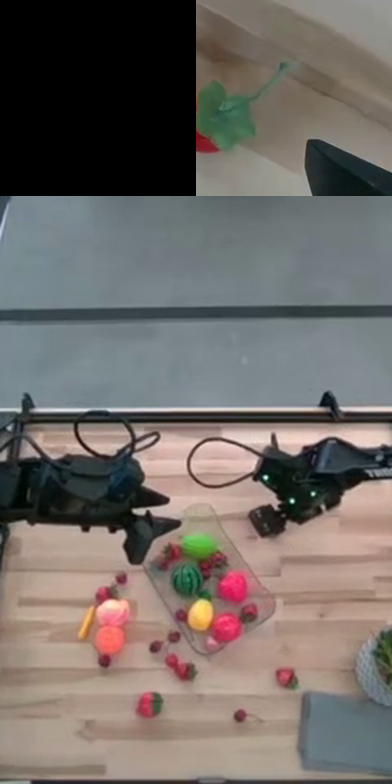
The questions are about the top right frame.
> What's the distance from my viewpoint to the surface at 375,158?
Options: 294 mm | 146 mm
146 mm
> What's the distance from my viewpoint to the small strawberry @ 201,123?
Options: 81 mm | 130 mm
130 mm
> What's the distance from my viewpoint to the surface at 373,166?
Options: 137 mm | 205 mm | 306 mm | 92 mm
92 mm
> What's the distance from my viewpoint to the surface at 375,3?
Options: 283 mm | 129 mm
129 mm
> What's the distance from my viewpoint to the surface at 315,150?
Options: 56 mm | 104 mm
104 mm
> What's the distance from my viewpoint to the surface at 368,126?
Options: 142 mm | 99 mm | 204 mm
142 mm
